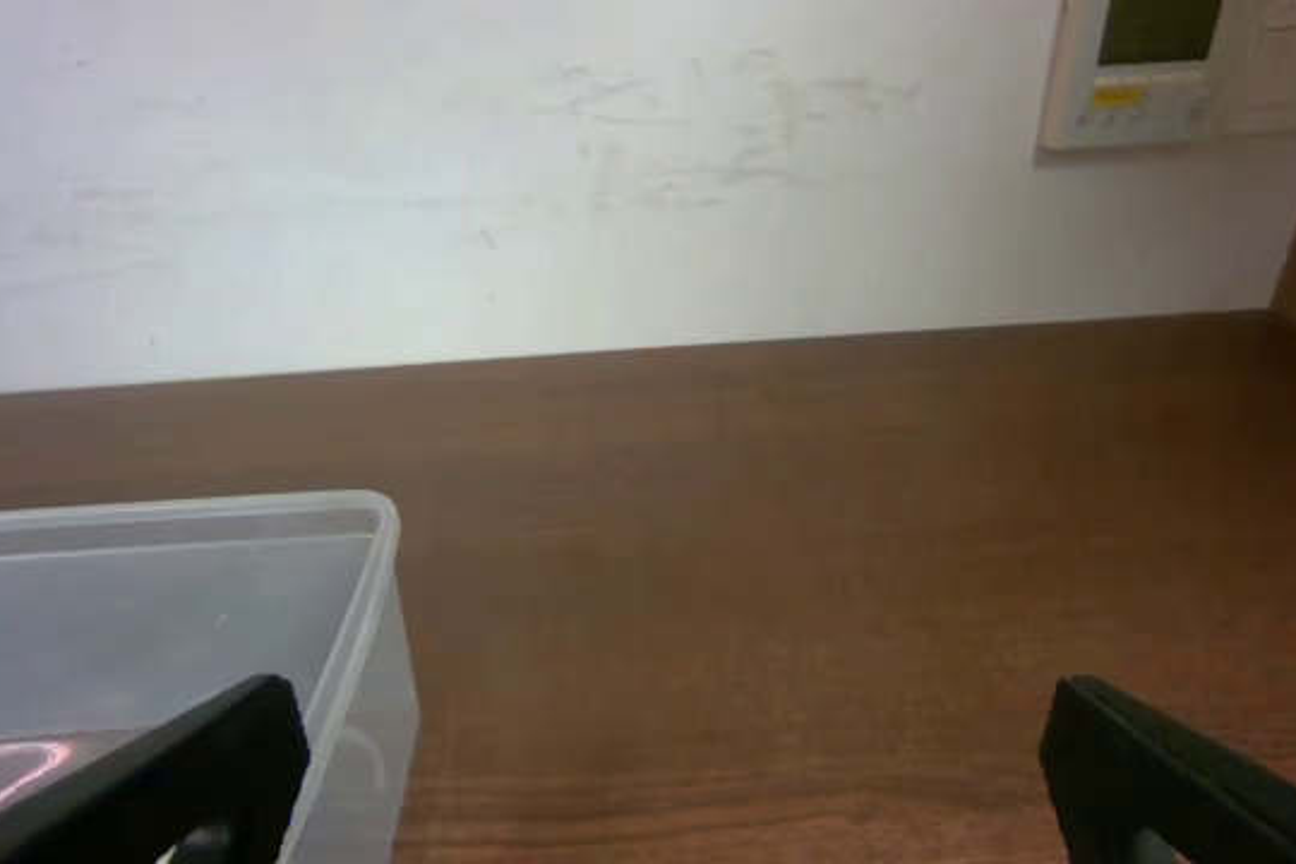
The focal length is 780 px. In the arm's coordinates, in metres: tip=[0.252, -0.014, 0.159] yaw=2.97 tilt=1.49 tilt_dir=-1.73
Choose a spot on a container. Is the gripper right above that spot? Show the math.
Container: pixel (92, 613)
Going straight down, the gripper lands: below the image
Offset right in the image: about -0.219 m
Offset up in the image: about 0.149 m
Image right, in the arm's axes = (cos(yaw), sin(yaw)) = (cos(2.97), sin(2.97)) = (-0.985, 0.171)
Image up, in the arm's axes = (-sin(yaw), cos(yaw)) = (-0.171, -0.985)
Move = offset right * image right + offset up * image up = -0.219 * (-0.985, 0.171) + 0.149 * (-0.171, -0.985) = (0.190, -0.184) m
Target = tip + move = (0.252, -0.014) + (0.190, -0.184) = (0.442, -0.198) m
Length of the move = sqrt(0.190^2 + (-0.184)^2) = 0.264 m
Lined up (within 0.02 m)? 0.264 >= 0.02, so no
